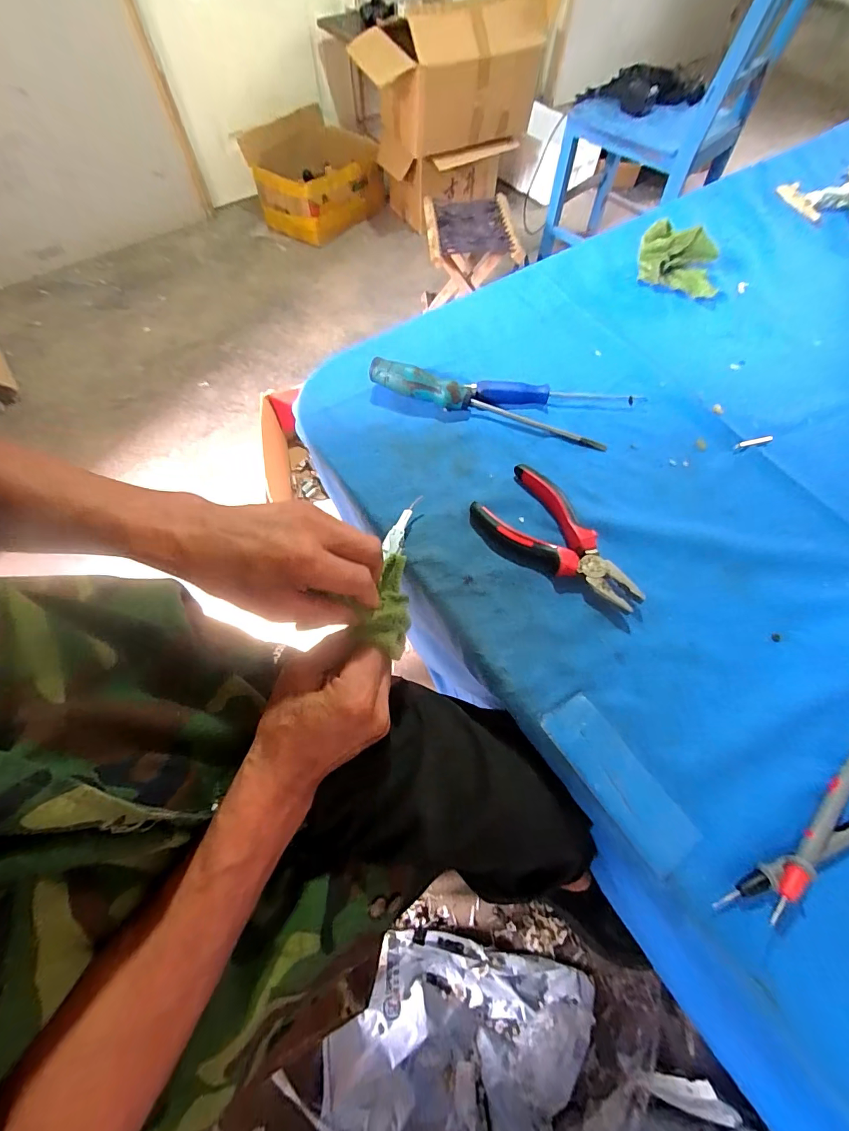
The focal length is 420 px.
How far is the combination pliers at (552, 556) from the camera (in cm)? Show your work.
Edge pixels: (514, 470), (644, 600)
True size across the line of sight ≈ 16.0 cm
Size in pixels = √((644 - 514)² + (600 - 470)²) = 184 px
Distance from the camera = focal length × true size / size in pixels = 420 × 16.0 / 184 = 36.5 cm
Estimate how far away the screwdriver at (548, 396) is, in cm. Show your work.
Edge pixels: (473, 395), (637, 395)
True size across the line of sight ≈ 17.5 cm
Size in pixels = 637 - 473 = 164 px
Distance from the camera = focal length × true size / size in pixels = 420 × 17.5 / 164 = 44.8 cm
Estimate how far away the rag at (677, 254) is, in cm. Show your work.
Edge pixels: (637, 257), (717, 257)
True size across the line of sight ≈ 10.2 cm
Size in pixels = 717 - 637 = 80 px
Distance from the camera = focal length × true size / size in pixels = 420 × 10.2 / 80 = 53.5 cm
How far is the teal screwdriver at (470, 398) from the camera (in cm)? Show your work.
Edge pixels: (369, 368), (604, 445)
True size across the line of sight ≈ 25.4 cm
Size in pixels = √((604 - 369)² + (445 - 368)²) = 247 px
Distance from the camera = focal length × true size / size in pixels = 420 × 25.4 / 247 = 43.2 cm
